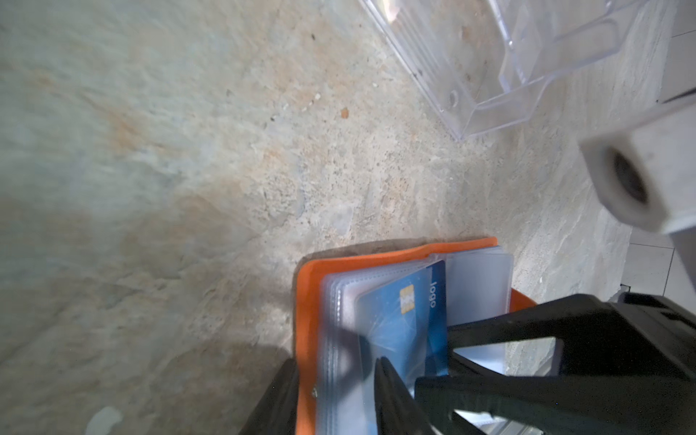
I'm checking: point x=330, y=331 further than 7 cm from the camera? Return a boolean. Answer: True
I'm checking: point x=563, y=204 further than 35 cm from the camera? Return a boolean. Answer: False
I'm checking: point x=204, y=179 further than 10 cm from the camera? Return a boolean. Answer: False
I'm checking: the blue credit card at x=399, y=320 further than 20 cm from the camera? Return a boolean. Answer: False
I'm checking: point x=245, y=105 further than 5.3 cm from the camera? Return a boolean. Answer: True
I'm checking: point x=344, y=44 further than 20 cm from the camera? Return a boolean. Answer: False
